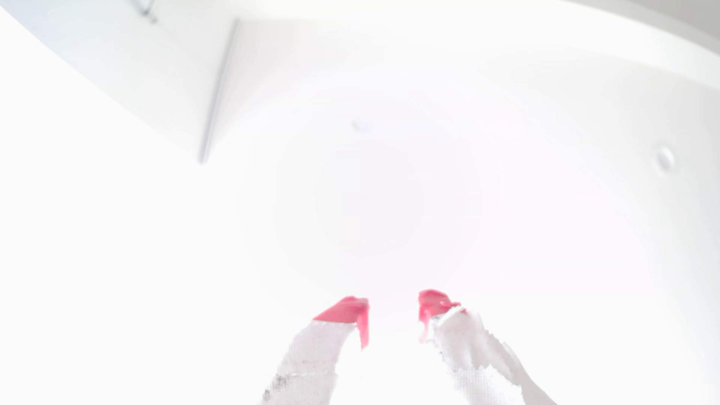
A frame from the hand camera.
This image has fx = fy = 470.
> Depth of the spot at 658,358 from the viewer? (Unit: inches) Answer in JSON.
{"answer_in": 8.3}
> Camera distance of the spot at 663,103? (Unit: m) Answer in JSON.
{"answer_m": 0.223}
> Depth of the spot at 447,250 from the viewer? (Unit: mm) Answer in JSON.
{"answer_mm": 223}
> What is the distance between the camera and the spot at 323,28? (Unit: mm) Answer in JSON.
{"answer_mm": 236}
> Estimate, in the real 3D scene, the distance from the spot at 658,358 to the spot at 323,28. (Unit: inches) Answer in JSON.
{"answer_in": 10.7}
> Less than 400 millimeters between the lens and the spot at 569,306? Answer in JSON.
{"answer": true}
